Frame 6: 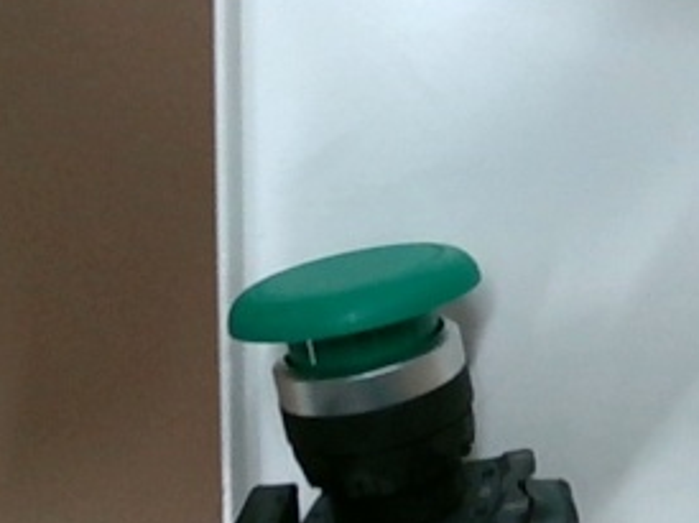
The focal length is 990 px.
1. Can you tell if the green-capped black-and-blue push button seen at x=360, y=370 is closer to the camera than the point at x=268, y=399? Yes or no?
Yes.
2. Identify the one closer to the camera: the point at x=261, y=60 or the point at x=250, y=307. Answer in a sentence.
Out of the point at x=261, y=60 and the point at x=250, y=307, closest to the camera is the point at x=250, y=307.
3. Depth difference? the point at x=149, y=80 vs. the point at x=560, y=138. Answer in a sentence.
The depth of the point at x=149, y=80 minus the depth of the point at x=560, y=138 comes out to 8.4 centimeters.
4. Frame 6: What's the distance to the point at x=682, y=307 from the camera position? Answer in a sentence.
The image puts the point at x=682, y=307 at a depth of 18.2 centimeters.
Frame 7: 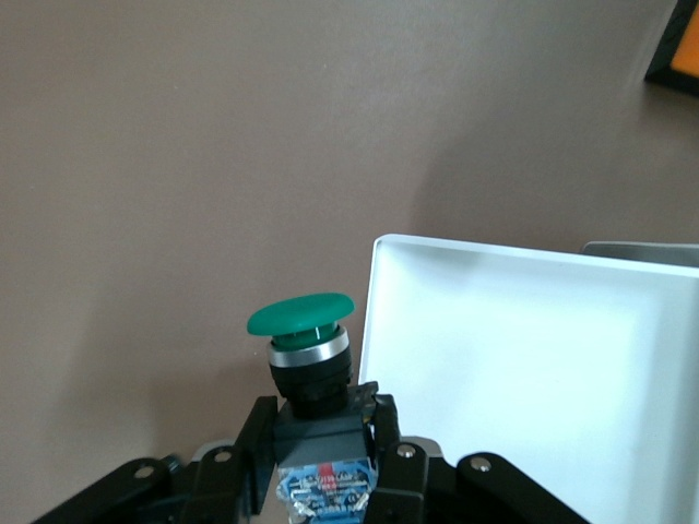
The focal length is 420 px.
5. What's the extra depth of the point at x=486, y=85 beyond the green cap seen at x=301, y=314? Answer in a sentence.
In this image, the point at x=486, y=85 is behind the green cap seen at x=301, y=314 by roughly 20.2 centimeters.
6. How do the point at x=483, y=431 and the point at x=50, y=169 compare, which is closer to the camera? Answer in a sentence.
Of the point at x=483, y=431 and the point at x=50, y=169, the lower depth value goes to the point at x=483, y=431.
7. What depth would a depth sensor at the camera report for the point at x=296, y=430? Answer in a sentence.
The distance between the lens and the point at x=296, y=430 is 14.2 centimeters.
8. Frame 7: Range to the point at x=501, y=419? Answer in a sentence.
Seen from the camera, the point at x=501, y=419 lies at a depth of 31.1 centimeters.
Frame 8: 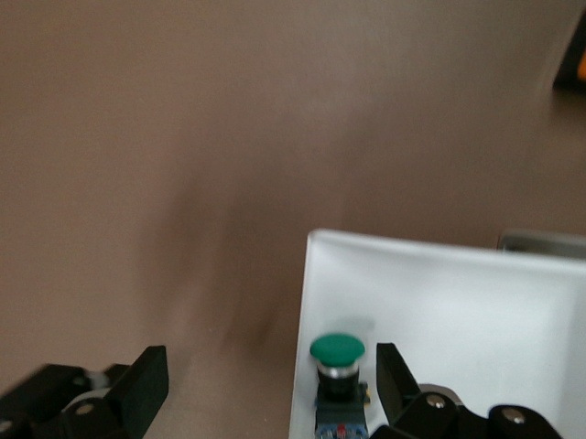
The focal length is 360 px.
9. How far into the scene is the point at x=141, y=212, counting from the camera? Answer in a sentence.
The range from the camera to the point at x=141, y=212 is 36.3 centimeters.
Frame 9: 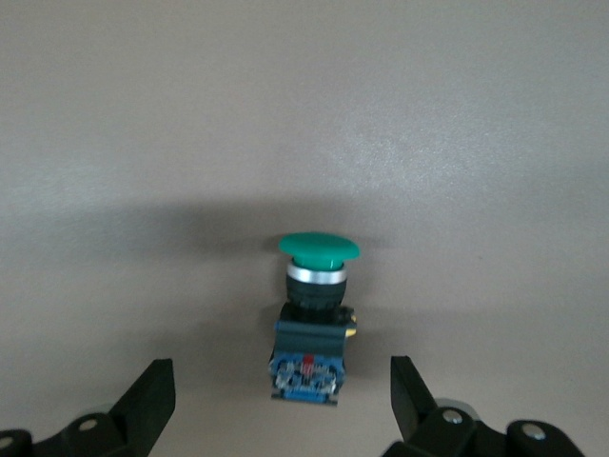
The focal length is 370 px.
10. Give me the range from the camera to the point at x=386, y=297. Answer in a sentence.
Measured from the camera, the point at x=386, y=297 is 19.5 centimeters away.
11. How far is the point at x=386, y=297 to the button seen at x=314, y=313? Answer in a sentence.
The distance from the point at x=386, y=297 to the button seen at x=314, y=313 is 4.4 centimeters.
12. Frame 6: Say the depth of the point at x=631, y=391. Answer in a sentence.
The point at x=631, y=391 has a depth from the camera of 18.8 centimeters.
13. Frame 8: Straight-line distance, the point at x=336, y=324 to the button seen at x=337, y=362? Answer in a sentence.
Measured in 3D, the distance from the point at x=336, y=324 to the button seen at x=337, y=362 is 3.6 centimeters.
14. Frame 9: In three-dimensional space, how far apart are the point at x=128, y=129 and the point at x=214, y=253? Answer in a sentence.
The direct distance between the point at x=128, y=129 and the point at x=214, y=253 works out to 7.9 centimeters.
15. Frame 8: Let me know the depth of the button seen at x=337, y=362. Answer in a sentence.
Measured from the camera, the button seen at x=337, y=362 is 24.7 centimeters away.
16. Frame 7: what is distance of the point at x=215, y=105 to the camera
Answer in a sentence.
The estimated depth of the point at x=215, y=105 from the camera is 36.2 centimeters.
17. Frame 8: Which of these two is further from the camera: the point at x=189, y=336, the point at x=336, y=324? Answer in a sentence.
Depth comparison of the point at x=189, y=336 and the point at x=336, y=324: the farther is the point at x=189, y=336.
